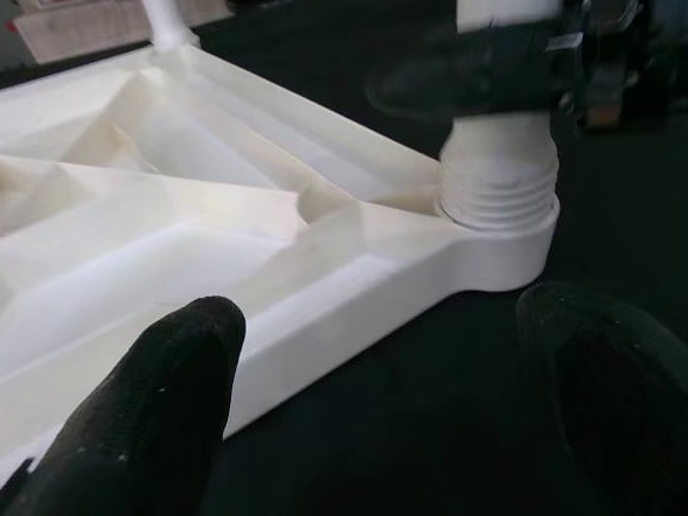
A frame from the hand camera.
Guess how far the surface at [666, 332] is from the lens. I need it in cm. 7.0 centimeters
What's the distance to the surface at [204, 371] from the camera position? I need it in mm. 79 millimeters
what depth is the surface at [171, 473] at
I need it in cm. 6.4 centimeters
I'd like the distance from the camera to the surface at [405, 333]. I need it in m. 0.222 meters
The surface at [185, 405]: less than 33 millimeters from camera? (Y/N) N
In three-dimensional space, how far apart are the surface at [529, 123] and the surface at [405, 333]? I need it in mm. 106 millimeters
